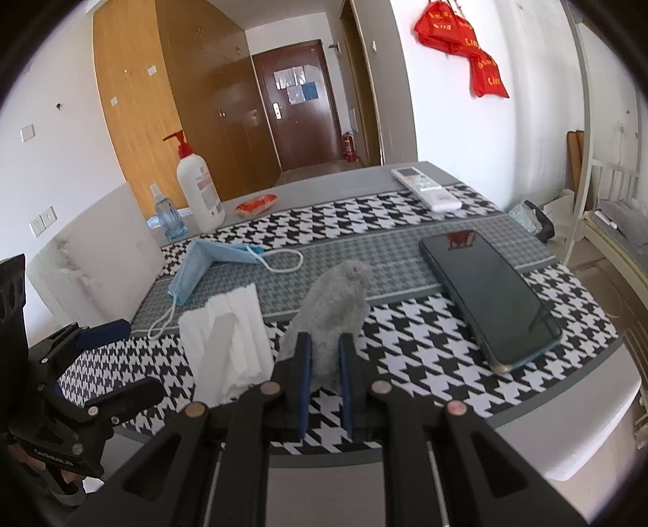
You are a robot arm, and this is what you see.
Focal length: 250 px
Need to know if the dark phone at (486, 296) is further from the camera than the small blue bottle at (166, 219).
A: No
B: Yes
A
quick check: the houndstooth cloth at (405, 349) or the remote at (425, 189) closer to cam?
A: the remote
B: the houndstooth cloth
B
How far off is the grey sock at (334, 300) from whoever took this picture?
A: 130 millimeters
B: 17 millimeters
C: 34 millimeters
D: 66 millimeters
A
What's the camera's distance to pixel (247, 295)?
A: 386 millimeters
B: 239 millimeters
B
